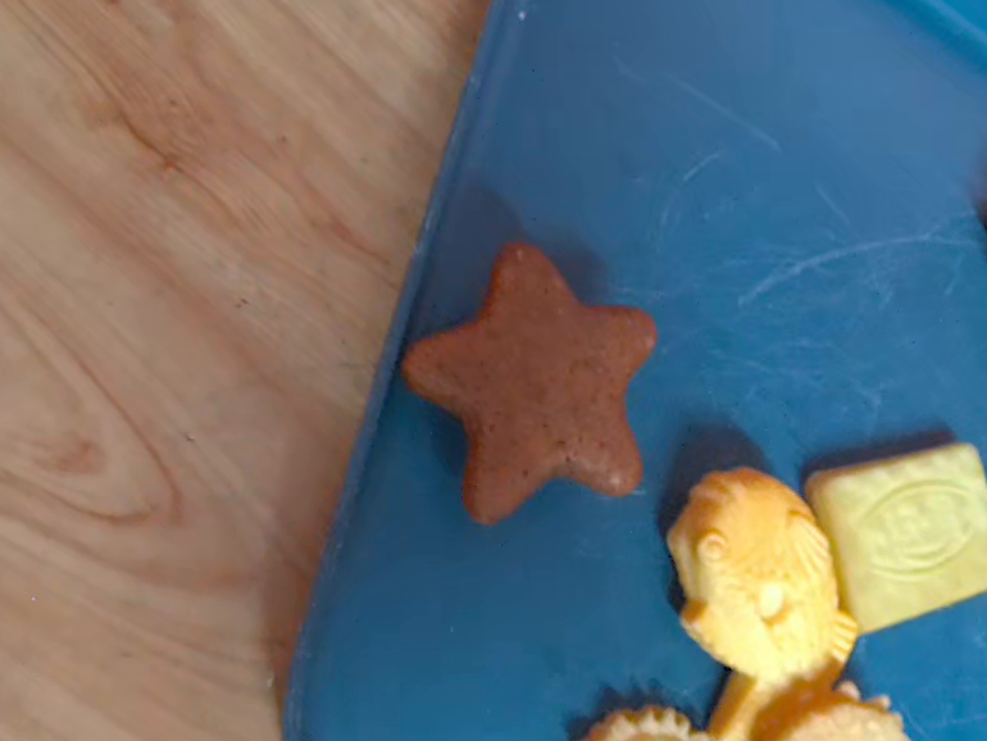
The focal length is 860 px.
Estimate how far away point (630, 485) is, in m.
0.17
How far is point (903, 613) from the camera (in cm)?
20.4
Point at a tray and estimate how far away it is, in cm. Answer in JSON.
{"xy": [745, 76], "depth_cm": 22.8}
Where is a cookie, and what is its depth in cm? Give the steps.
Position in the image: (912, 537)
Opposite edges: (886, 458), (938, 611)
Span in pixels = √((938 − 886)² + (611 − 458)²) = 162 px
Actual span ≈ 3.7 cm
Depth = focal length × actual span ÷ span in pixels = 860 × 3.7 ÷ 162 = 19.6 cm
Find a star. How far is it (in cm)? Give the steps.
Position in the image: (527, 377)
Opposite edges: (491, 272), (597, 491)
Span in pixels = √((597 − 491)² + (491 − 272)²) = 243 px
Actual span ≈ 4.5 cm
Depth = focal length × actual span ÷ span in pixels = 860 × 4.5 ÷ 243 = 15.9 cm
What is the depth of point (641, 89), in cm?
21.4
